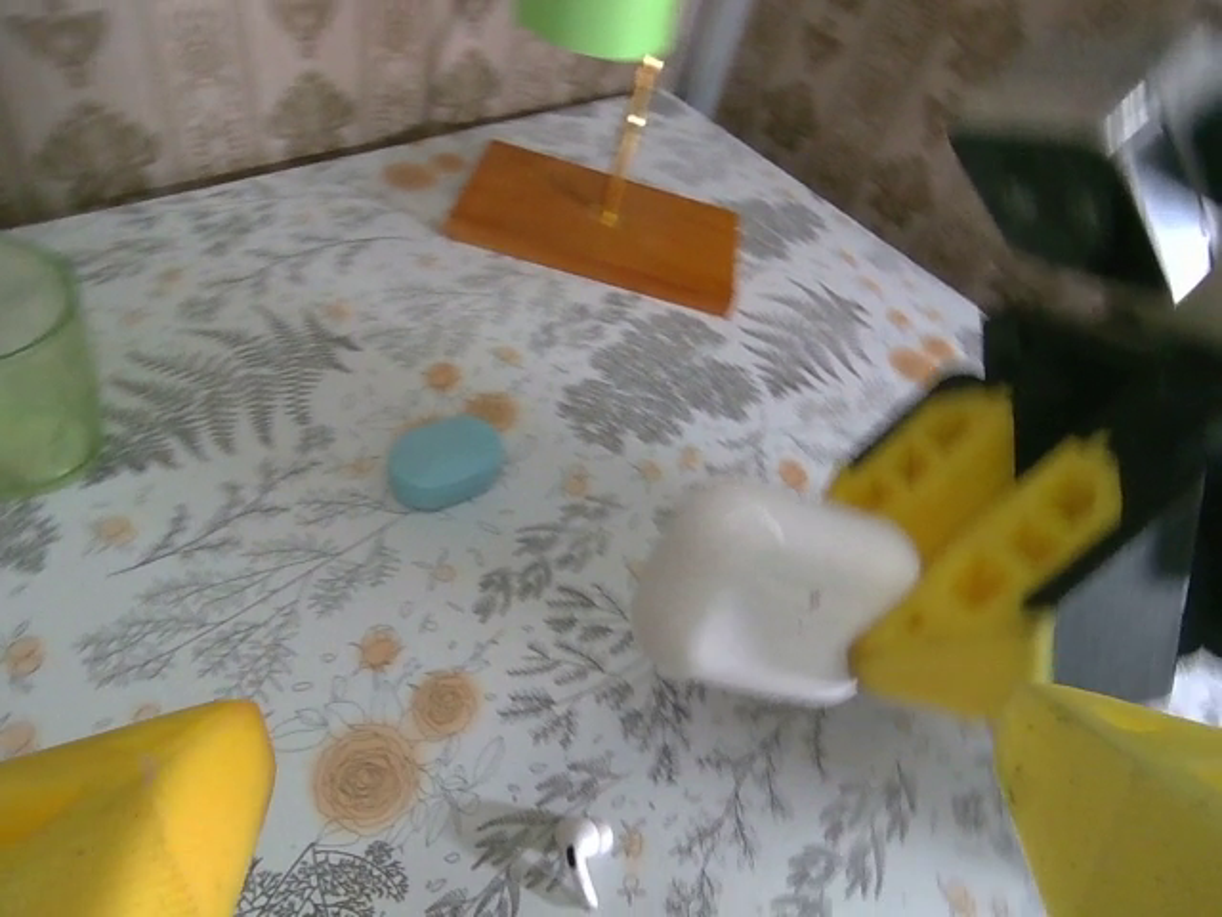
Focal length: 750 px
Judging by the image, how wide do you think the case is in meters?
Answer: ~0.047 m
